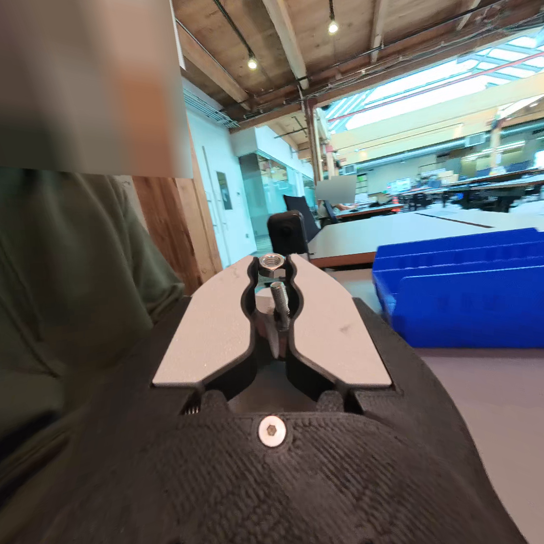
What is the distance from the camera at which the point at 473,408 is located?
0.686 ft

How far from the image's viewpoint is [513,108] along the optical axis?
4780 mm

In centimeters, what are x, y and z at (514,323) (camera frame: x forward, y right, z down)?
(25.7, 27.3, 5.8)

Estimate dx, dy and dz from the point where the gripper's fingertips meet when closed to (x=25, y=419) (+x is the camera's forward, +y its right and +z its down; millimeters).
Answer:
(48, -209, 133)

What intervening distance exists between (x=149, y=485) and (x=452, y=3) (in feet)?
19.03

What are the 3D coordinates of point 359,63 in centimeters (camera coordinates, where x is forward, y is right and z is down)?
(408.2, 157.4, -373.2)

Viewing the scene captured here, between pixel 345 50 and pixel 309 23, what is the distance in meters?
0.95

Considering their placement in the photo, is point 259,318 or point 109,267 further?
point 109,267

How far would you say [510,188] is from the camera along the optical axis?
2.64 m

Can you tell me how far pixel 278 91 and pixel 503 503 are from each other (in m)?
5.68

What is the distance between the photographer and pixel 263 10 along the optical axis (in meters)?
2.94

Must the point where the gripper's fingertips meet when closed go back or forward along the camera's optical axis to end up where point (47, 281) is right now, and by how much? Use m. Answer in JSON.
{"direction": "forward", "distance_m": 0.086}

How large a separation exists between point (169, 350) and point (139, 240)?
1.147 feet

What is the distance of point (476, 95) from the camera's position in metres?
4.93

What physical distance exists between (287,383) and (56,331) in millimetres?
255

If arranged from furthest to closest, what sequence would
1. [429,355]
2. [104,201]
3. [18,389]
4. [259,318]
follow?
1. [104,201]
2. [429,355]
3. [18,389]
4. [259,318]

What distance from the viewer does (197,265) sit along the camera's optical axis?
811 millimetres

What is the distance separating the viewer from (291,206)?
123.0 centimetres

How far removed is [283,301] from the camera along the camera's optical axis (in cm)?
15.2

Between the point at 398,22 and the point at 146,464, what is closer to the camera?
the point at 146,464

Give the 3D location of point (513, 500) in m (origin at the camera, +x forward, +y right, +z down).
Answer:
(0.146, 0.154, 0.146)

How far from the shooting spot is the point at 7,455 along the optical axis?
0.19 meters

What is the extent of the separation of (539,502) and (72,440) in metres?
0.35

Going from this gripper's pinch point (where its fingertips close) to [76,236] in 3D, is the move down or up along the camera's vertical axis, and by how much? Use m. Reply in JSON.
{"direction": "up", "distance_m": 0.032}

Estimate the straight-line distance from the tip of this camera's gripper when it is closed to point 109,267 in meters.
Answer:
0.24

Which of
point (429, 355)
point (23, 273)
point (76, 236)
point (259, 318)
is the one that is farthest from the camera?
point (429, 355)

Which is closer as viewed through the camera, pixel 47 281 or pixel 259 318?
pixel 259 318
